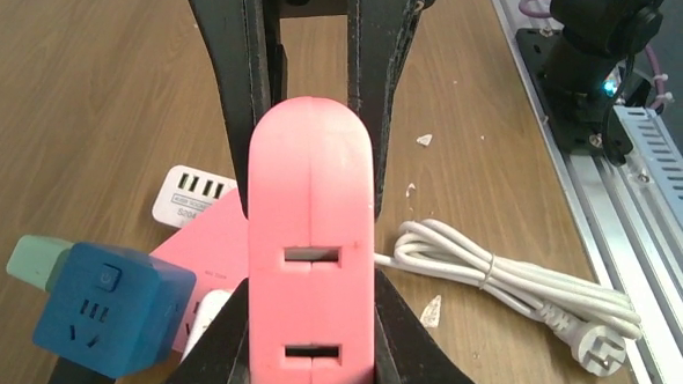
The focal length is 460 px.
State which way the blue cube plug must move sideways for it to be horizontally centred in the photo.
right
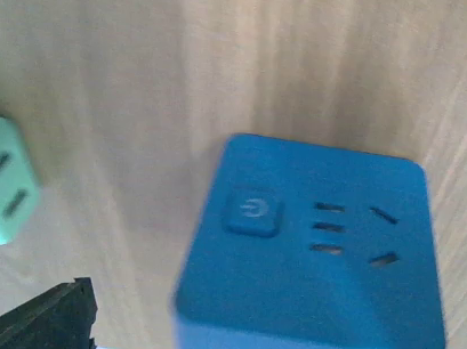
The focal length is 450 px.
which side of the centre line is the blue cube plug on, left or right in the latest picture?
right
